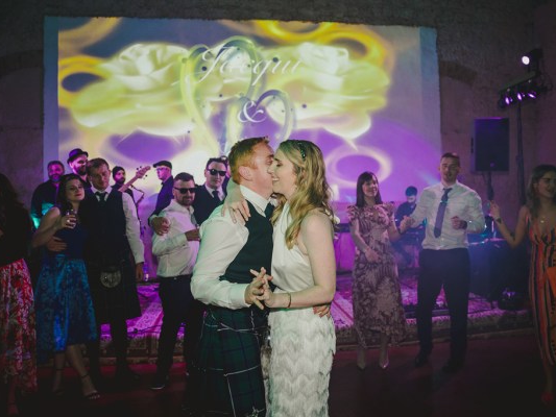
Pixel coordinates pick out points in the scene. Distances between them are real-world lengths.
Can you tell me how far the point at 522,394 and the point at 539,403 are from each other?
0.54ft

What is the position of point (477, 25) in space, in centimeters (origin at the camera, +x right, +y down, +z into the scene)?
(384, -353, 846)

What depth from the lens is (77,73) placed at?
7086 mm

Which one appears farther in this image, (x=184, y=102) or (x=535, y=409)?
(x=184, y=102)

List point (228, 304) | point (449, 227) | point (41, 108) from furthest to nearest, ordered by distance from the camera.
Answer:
point (41, 108)
point (449, 227)
point (228, 304)

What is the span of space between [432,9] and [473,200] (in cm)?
576

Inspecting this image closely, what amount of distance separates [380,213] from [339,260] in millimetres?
4074

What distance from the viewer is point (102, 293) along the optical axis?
11.5 ft

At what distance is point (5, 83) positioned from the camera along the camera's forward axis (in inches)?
282

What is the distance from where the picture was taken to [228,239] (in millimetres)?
1659

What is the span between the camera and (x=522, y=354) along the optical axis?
420cm

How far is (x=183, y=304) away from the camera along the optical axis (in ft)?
11.7

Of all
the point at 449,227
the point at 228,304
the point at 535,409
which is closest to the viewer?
the point at 228,304

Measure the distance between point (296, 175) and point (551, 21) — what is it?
863 centimetres

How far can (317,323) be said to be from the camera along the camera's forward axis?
1.85m

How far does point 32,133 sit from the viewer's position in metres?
7.19

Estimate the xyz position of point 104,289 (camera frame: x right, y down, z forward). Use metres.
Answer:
(-1.41, 0.66, 3.51)

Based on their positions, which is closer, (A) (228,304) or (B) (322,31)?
(A) (228,304)

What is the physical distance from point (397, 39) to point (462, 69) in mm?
1458

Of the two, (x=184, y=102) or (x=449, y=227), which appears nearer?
(x=449, y=227)

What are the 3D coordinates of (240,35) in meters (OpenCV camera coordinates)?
(-0.66, -3.01, 7.57)

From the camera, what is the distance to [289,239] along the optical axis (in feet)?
5.77

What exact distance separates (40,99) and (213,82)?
291cm
